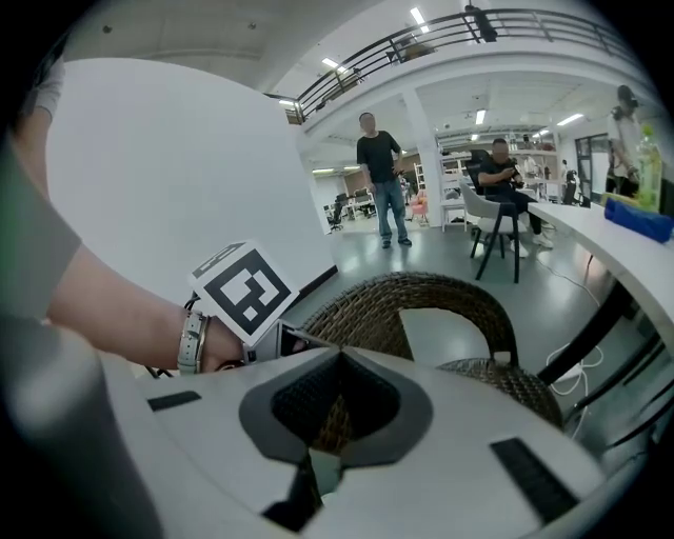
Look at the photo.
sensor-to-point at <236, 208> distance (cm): 101
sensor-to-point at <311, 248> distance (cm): 165
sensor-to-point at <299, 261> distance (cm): 154
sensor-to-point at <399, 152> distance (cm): 175
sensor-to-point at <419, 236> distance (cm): 233
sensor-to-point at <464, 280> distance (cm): 113
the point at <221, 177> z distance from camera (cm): 88
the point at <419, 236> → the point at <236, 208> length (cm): 241
